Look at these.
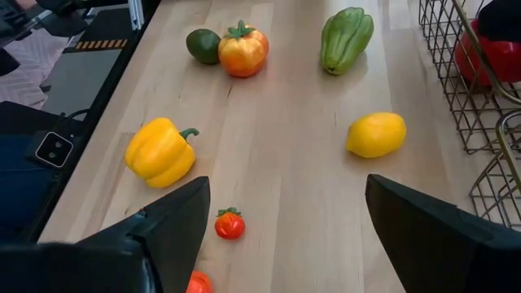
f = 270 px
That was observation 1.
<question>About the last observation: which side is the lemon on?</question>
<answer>Right</answer>
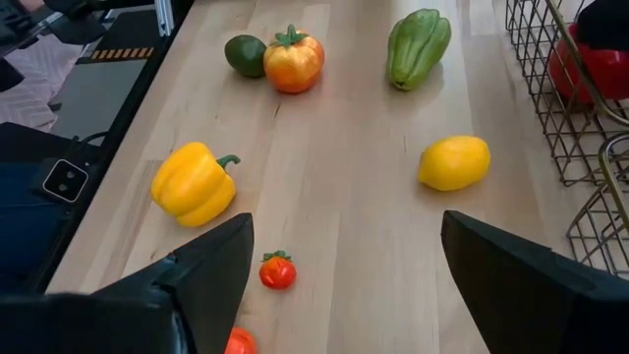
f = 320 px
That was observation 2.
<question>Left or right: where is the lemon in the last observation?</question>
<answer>Right</answer>
